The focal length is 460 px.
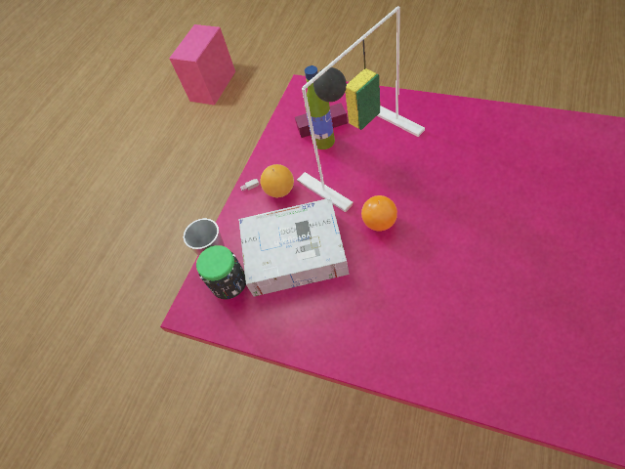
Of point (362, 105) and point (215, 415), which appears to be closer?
point (362, 105)

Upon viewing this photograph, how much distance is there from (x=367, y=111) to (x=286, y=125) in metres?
0.33

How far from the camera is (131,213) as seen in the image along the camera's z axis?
236.2cm

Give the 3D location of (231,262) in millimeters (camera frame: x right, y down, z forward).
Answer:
(-165, 57, 945)

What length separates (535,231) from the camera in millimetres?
993

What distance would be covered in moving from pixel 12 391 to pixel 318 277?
5.471 ft

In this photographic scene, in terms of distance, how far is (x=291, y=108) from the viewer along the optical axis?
4.306ft

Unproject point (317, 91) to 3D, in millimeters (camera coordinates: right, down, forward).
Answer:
(11, -284, 906)

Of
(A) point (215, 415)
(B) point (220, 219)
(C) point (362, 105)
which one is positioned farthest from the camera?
(A) point (215, 415)

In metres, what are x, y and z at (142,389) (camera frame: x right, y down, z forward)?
(-0.681, 0.620, 1.864)

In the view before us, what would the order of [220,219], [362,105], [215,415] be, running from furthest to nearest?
[215,415]
[220,219]
[362,105]

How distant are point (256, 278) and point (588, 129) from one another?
90.3 centimetres

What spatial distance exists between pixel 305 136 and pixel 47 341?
156.7 centimetres

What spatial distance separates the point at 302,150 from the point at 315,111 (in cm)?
14.5

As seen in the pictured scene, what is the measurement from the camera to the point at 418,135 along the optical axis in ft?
3.87

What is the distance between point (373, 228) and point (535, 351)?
410 millimetres

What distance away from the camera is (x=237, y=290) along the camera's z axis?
39.39 inches

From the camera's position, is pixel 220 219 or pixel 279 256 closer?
pixel 279 256

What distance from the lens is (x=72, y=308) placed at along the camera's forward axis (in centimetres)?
211.5

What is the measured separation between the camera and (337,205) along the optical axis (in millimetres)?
1098

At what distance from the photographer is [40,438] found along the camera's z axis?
1823 mm

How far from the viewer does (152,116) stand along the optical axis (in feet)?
8.97
